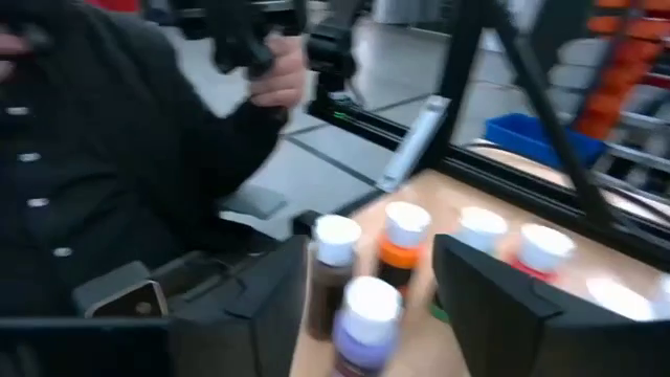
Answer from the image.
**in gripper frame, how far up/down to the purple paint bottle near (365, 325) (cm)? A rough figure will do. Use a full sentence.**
The gripper's vertical error to the purple paint bottle near (365, 325), expressed in its own frame, is 7 cm down.

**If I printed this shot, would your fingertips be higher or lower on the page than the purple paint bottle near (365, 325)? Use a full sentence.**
In the shot, the fingertips appear higher than the purple paint bottle near (365, 325).

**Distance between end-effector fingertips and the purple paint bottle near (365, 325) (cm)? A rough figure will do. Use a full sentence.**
The distance from the fingertips to the purple paint bottle near (365, 325) is 8 cm.

